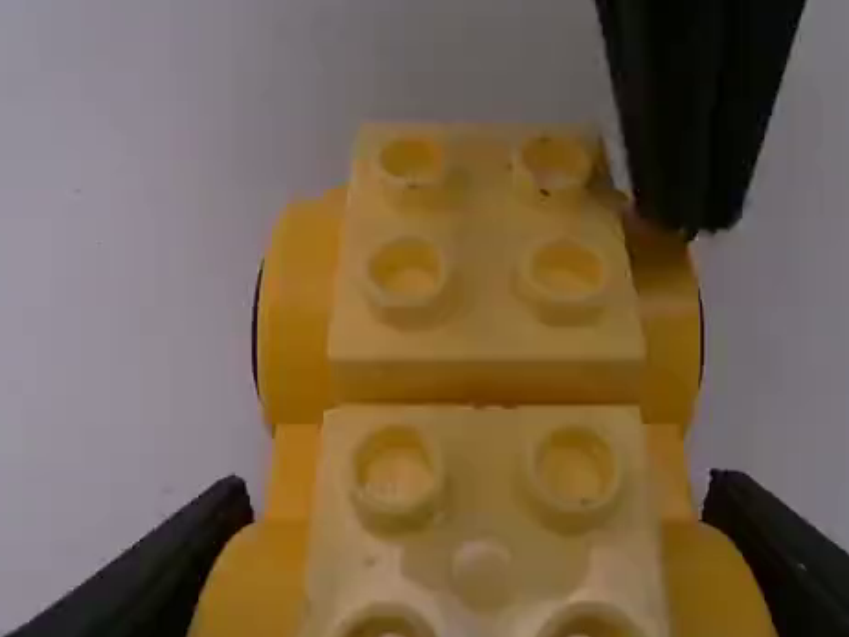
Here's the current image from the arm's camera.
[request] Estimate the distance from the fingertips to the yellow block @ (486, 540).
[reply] 0.030 m.
